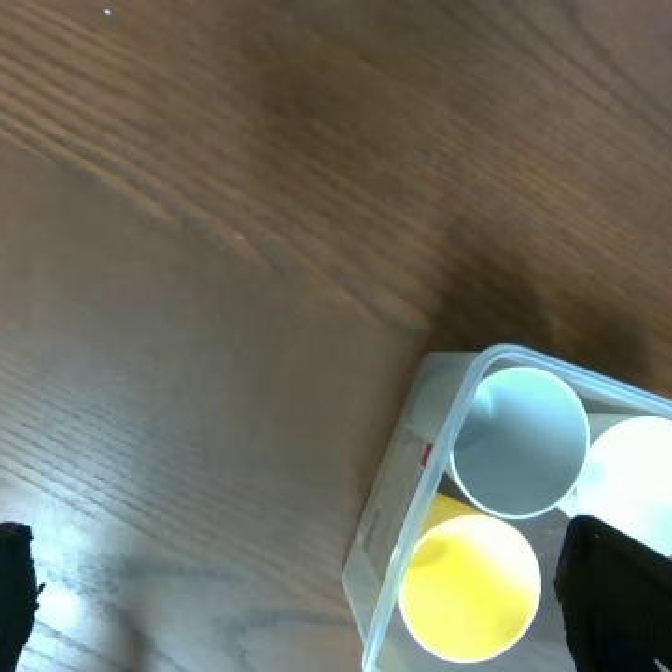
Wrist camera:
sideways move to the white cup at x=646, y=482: Right 19.5 centimetres
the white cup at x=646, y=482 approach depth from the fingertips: 18.7 centimetres
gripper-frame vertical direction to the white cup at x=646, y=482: Down
